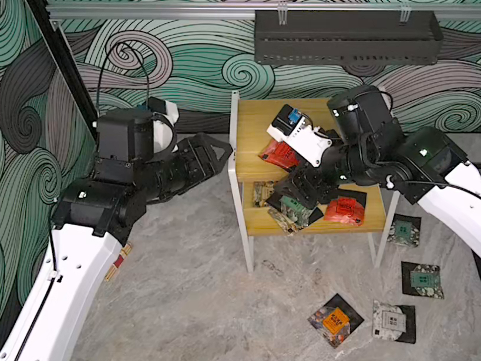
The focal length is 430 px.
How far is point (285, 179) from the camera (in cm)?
62.2
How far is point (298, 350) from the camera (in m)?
0.854
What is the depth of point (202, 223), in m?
1.051
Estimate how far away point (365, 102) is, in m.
0.511
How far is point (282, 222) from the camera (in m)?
0.847
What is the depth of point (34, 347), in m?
0.402
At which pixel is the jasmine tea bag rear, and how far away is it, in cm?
(417, 278), 94.7 cm
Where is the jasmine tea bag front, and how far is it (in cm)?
(404, 230), 102.2 cm
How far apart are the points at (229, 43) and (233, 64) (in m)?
0.063
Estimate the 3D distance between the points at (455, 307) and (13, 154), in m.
0.986
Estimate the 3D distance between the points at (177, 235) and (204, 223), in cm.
7.0
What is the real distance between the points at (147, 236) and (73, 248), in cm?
58.5
